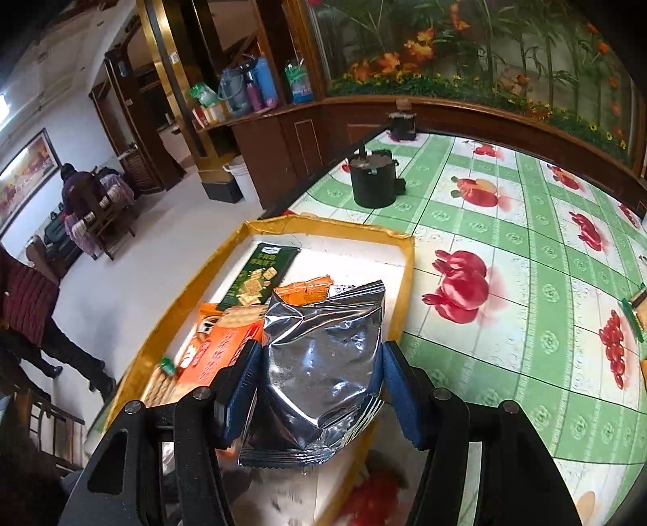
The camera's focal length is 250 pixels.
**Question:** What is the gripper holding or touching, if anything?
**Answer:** The gripper appears to be holding a shiny silver packet between its jaws.

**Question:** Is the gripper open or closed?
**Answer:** Partly open, around a packet

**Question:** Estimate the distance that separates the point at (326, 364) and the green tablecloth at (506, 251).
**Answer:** ~23.7 centimetres.

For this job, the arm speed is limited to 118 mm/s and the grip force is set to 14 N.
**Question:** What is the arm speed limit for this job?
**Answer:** The arm speed limit is 118 mm/s.

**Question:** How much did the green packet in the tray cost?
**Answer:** I can't tell what it cost from the photo.

